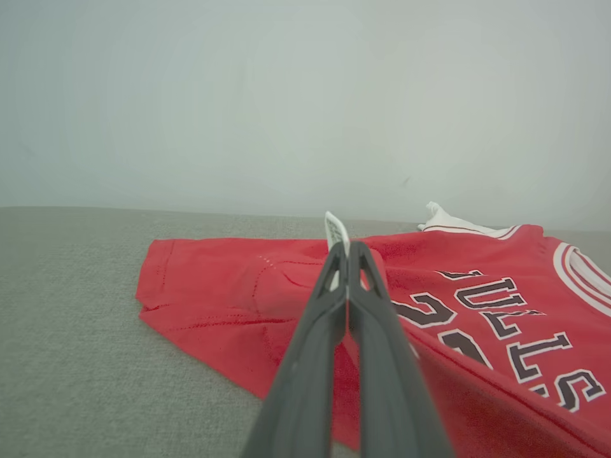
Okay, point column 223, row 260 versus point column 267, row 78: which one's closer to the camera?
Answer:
Point column 223, row 260, it seems.
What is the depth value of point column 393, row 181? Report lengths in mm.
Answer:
Depth: 524 mm.
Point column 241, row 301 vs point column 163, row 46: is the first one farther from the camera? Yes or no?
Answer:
No
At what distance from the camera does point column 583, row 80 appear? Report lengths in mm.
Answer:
Depth: 449 mm.
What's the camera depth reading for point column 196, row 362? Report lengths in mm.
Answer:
Looks like 191 mm.
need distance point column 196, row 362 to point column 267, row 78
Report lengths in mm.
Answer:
Estimated: 392 mm.
